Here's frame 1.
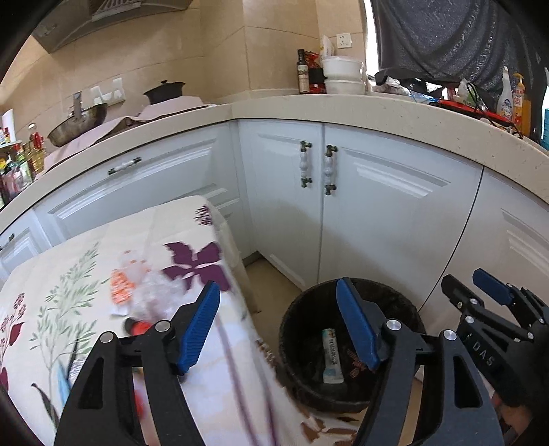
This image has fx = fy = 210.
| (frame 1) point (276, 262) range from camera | 93 centimetres. |
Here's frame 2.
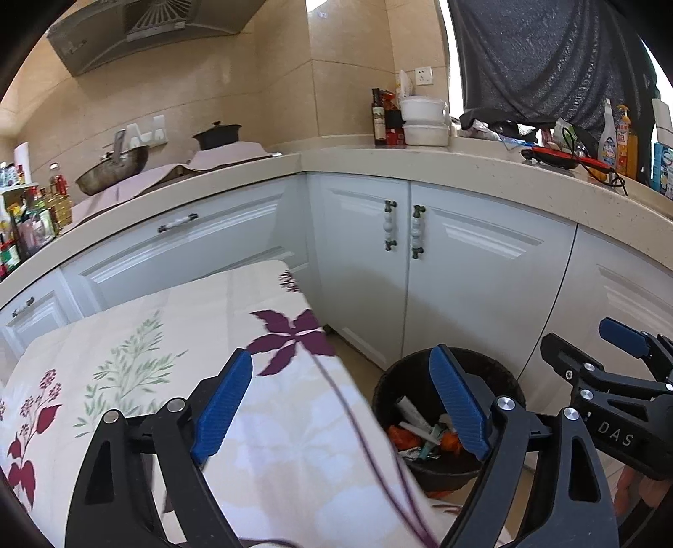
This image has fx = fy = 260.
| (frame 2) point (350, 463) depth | 16 centimetres. |
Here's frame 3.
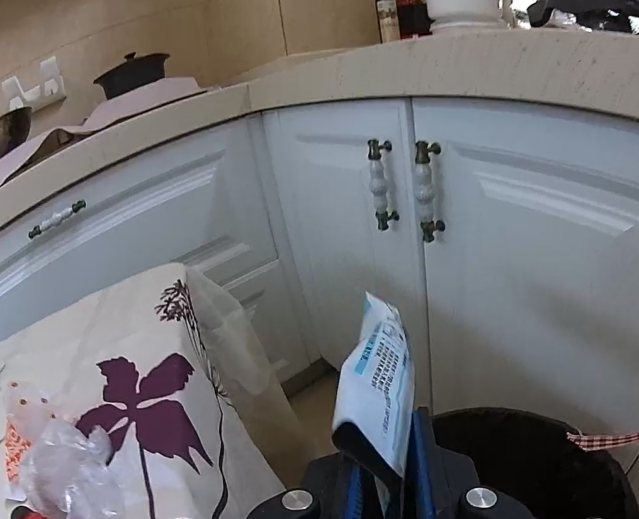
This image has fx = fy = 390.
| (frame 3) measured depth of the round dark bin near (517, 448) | 33 centimetres. |
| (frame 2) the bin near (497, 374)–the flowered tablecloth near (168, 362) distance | 55 centimetres. |
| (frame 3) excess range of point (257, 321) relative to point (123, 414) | 66 centimetres. |
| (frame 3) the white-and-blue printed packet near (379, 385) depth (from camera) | 10 centimetres. |
